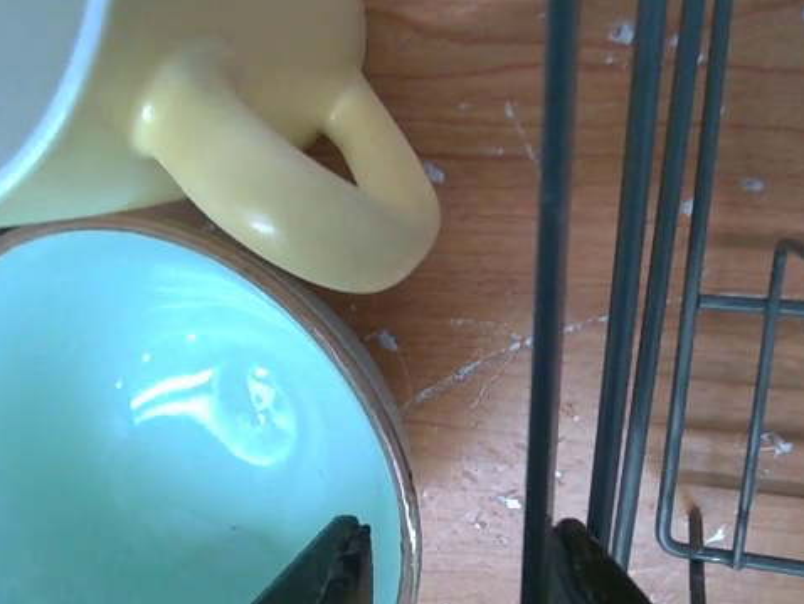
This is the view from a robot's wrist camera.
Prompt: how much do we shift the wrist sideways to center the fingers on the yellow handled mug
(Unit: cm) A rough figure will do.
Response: 4 centimeters left, more or less.

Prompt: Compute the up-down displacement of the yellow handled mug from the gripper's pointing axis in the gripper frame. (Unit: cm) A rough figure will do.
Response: Just 6 centimeters up.

